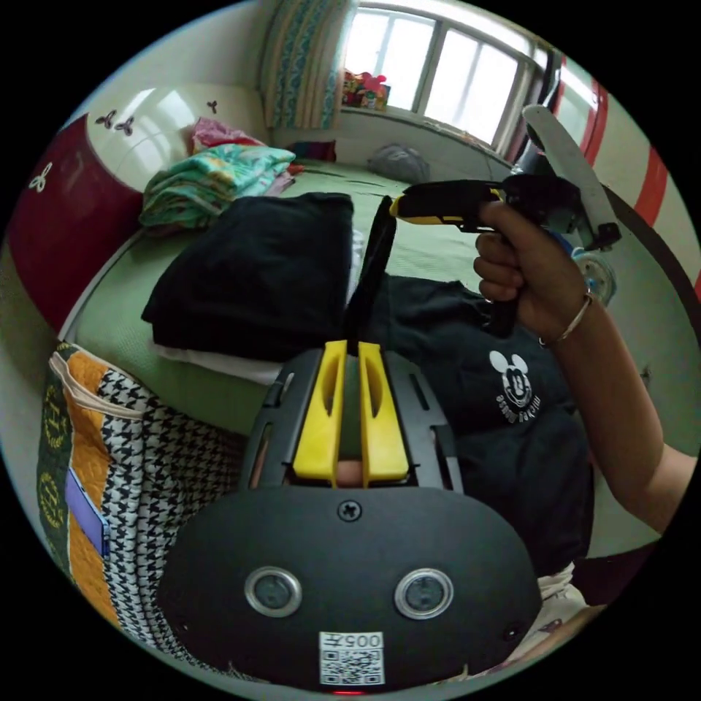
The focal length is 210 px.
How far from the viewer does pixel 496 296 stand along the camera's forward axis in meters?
0.152

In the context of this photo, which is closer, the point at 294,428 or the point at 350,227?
the point at 294,428

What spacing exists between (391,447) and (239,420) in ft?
0.939

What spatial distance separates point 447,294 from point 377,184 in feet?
3.011

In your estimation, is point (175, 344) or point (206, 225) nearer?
point (175, 344)

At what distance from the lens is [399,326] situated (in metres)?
0.353

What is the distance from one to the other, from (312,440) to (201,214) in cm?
64.4

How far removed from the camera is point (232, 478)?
0.447 m

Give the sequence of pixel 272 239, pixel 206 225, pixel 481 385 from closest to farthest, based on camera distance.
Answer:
1. pixel 272 239
2. pixel 481 385
3. pixel 206 225

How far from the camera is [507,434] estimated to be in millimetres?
303

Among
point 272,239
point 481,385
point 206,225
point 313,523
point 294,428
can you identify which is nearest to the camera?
point 313,523

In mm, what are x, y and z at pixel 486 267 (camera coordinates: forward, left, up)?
(145, -115, 74)

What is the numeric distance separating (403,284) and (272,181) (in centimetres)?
62.5

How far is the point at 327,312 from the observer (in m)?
0.294

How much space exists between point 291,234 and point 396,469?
35.4cm

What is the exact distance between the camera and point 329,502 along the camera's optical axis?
48mm

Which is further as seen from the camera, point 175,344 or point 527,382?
point 527,382

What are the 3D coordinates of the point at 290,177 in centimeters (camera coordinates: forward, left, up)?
(69.8, 28.1, 80.5)

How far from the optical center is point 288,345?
264mm

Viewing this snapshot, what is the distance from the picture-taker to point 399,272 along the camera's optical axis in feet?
1.418

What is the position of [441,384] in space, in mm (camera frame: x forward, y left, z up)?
(323, -148, -50)

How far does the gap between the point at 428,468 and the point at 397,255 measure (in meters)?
0.499

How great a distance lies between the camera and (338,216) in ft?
1.094
